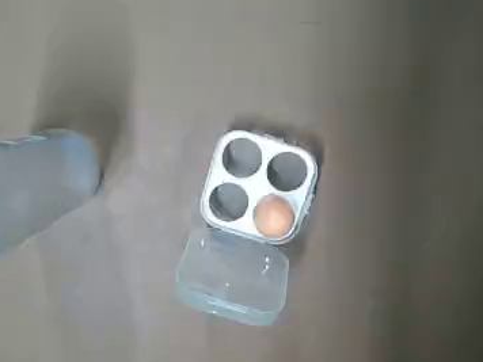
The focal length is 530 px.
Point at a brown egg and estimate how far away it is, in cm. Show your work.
Pixel: (277, 218)
Edge pixels: (259, 203), (288, 231)
Apparent size = √((288 − 259)² + (231 − 203)²) = 40 px
Actual size ≈ 4.0 cm
Depth = focal length × actual size ÷ apparent size = 530 × 4.0 ÷ 40 = 53.0 cm
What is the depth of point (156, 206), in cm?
57.5
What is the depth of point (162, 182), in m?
0.567
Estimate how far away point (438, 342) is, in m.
0.589
